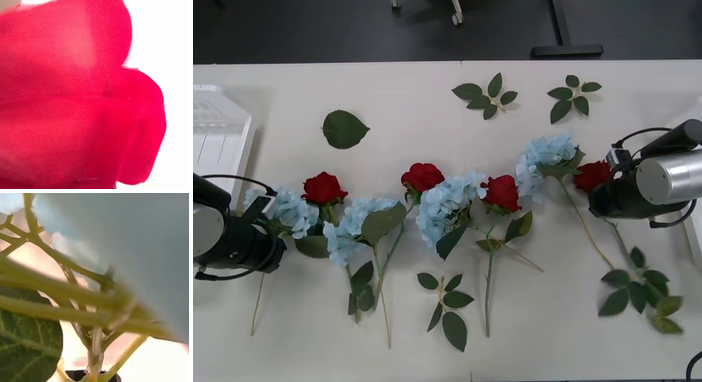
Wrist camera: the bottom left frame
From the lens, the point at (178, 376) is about 0.13 metres away.
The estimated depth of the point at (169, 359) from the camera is 0.13 metres.
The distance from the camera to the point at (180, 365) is 0.13 metres.
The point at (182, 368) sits 0.13 metres from the camera.
